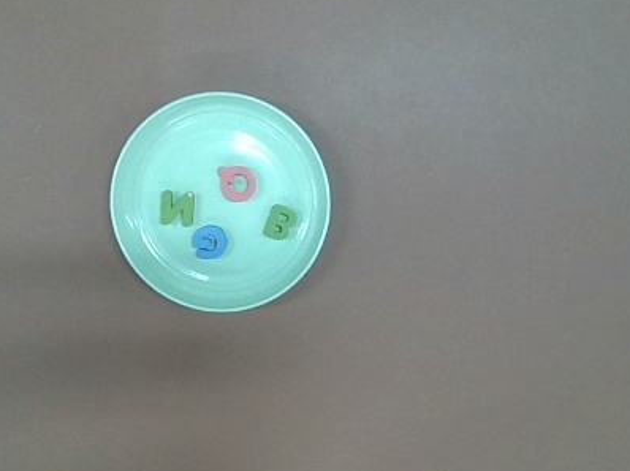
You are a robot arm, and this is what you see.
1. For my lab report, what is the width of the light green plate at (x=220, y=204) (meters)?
0.198 meters
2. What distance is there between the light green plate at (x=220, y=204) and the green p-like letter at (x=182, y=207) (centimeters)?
3.5 centimeters
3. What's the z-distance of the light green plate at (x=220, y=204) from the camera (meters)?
0.572 meters
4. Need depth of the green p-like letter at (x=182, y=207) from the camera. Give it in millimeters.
572 millimeters
